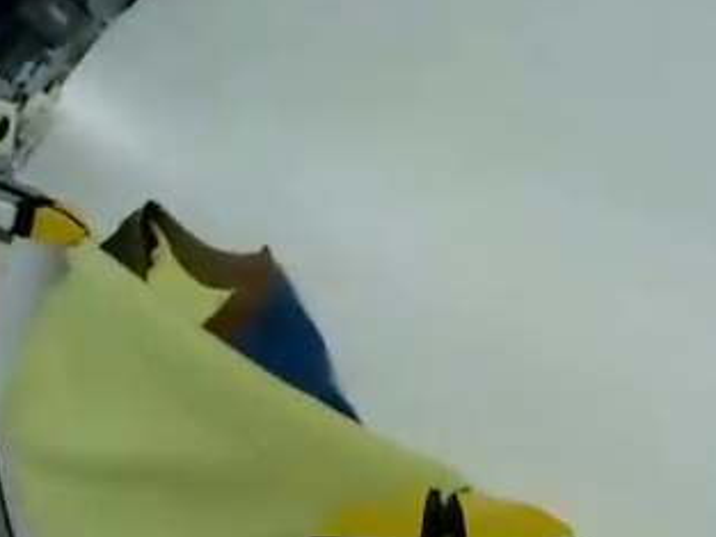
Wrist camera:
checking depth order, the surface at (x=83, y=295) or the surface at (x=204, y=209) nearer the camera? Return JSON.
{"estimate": "surface at (x=204, y=209)"}
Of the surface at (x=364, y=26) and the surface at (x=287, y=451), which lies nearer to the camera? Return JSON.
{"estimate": "surface at (x=287, y=451)"}
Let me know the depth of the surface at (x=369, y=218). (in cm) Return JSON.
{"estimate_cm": 18.9}
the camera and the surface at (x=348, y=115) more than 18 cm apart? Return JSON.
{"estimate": true}
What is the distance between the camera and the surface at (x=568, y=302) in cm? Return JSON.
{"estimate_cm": 12.8}
